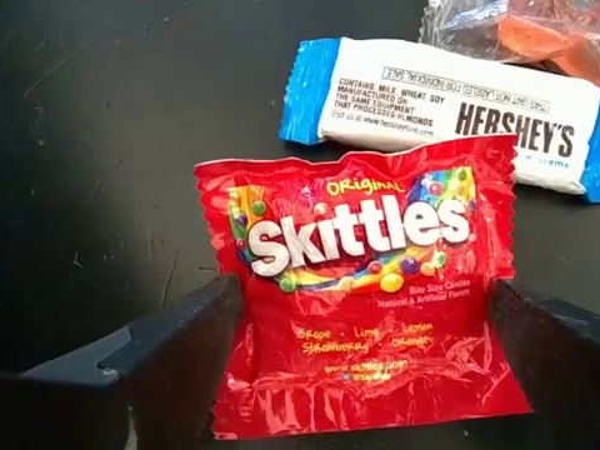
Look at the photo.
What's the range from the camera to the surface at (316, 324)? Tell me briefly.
The surface at (316, 324) has a depth from the camera of 10.7 centimeters.
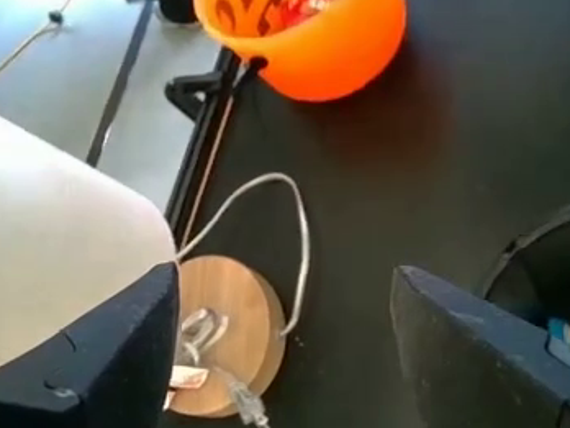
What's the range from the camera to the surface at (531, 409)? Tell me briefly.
The surface at (531, 409) has a depth from the camera of 6.7 centimeters.
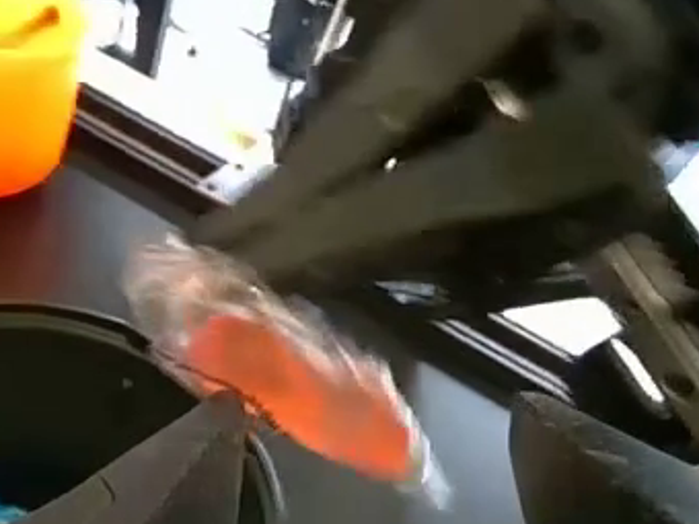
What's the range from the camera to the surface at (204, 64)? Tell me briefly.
The surface at (204, 64) has a depth from the camera of 288.8 centimeters.
